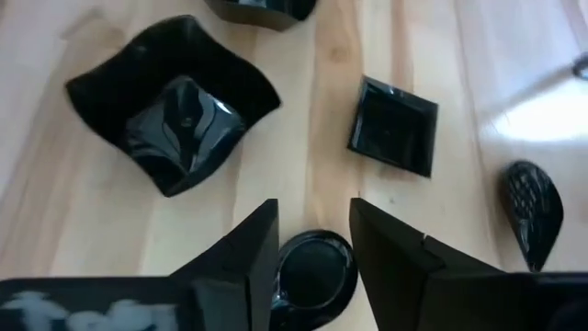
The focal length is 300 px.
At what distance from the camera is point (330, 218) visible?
19.4 centimetres

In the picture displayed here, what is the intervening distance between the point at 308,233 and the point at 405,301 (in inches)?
4.39

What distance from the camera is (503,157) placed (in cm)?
24.0

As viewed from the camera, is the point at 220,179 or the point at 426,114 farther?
the point at 426,114

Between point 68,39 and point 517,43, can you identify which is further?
point 517,43

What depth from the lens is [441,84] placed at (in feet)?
0.825

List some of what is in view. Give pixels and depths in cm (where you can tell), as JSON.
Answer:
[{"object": "teardrop", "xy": [533, 211], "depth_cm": 21.1}, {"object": "wavy plate", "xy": [175, 115]}, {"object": "square", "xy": [395, 124], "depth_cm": 21.3}]

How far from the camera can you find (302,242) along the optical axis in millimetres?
175

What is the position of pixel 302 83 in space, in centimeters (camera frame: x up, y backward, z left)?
(6.2, -22.3, -0.8)

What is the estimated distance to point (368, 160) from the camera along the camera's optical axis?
0.701 feet

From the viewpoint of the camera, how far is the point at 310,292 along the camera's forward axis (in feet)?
0.552

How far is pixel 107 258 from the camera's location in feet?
0.526

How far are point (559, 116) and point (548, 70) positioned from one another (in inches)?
1.98

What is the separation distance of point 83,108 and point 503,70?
33.1 cm

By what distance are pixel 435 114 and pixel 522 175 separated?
0.268 feet

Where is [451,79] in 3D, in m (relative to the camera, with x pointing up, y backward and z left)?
(0.074, -0.256, -0.138)

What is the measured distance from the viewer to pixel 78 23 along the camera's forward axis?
0.201 m

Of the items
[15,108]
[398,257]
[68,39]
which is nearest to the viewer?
[398,257]
